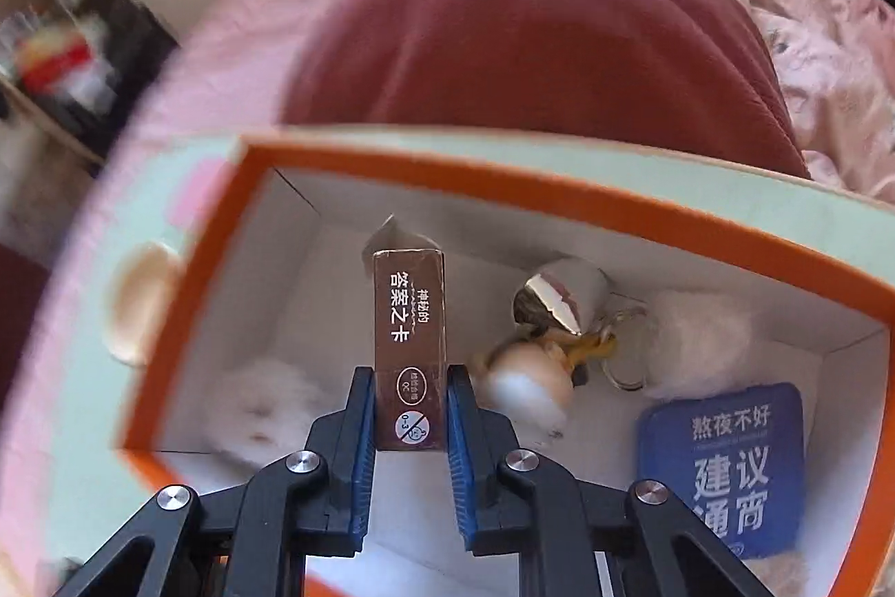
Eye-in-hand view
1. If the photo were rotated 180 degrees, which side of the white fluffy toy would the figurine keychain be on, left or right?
left
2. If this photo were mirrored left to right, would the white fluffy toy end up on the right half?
yes
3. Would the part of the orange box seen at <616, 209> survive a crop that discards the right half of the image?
no
